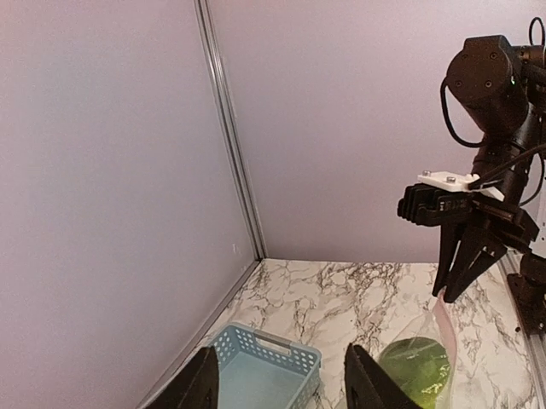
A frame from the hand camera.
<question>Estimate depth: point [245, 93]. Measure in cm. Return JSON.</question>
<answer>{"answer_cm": 75.5}</answer>
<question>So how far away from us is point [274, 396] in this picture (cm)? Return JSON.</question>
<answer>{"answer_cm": 44.8}</answer>
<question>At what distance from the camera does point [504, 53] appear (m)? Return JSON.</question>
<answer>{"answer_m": 0.148}</answer>
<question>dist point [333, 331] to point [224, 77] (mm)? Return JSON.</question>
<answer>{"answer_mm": 714}</answer>
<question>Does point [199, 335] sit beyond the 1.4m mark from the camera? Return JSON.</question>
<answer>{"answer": false}</answer>
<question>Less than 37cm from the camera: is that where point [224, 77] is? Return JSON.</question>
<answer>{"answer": false}</answer>
